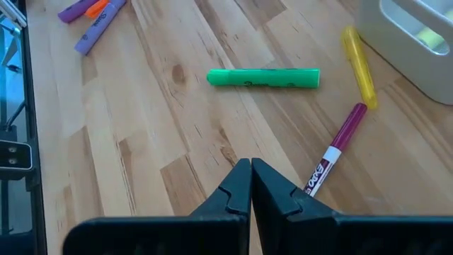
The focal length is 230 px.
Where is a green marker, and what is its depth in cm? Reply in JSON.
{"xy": [287, 78], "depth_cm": 22.8}
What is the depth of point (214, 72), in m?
0.258
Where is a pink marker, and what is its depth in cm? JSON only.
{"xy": [343, 137], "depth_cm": 20.1}
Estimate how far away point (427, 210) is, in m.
0.175
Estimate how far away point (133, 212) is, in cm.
26.0
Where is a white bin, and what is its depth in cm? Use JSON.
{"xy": [392, 20], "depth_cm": 17.9}
